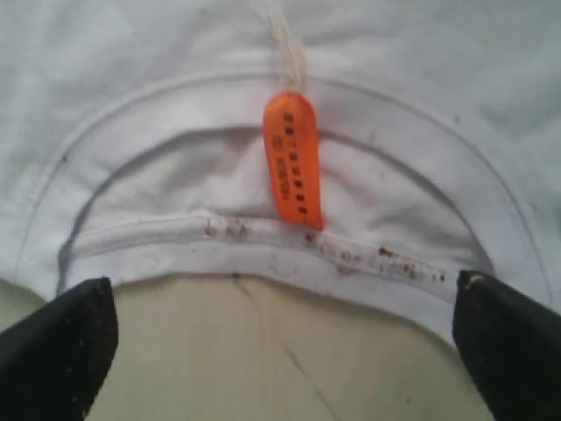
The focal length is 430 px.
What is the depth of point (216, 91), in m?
0.152
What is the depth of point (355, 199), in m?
0.156
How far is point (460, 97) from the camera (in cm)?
14.2
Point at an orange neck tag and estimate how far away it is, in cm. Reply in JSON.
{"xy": [289, 118], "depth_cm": 13.4}
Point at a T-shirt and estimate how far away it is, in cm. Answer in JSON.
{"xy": [135, 179], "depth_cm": 16.5}
